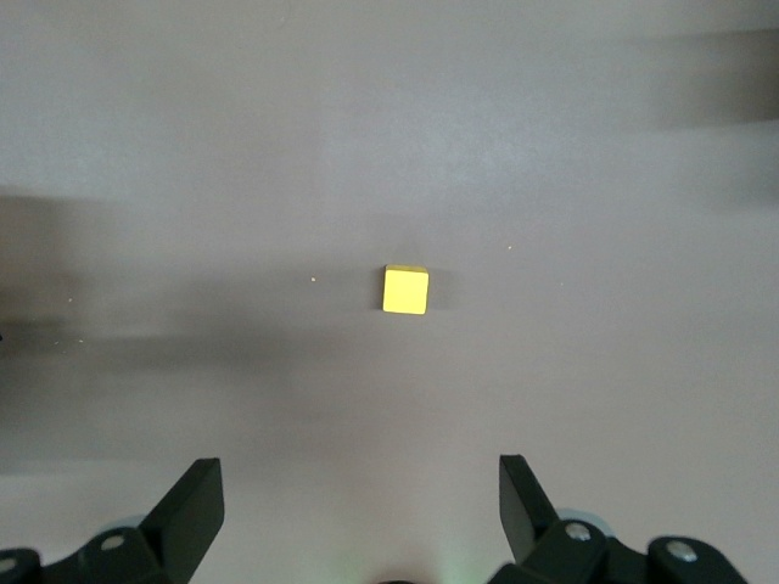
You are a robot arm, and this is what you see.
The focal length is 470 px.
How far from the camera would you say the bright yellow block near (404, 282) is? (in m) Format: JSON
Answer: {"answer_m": 0.541}
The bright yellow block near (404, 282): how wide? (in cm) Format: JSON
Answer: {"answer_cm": 4.7}
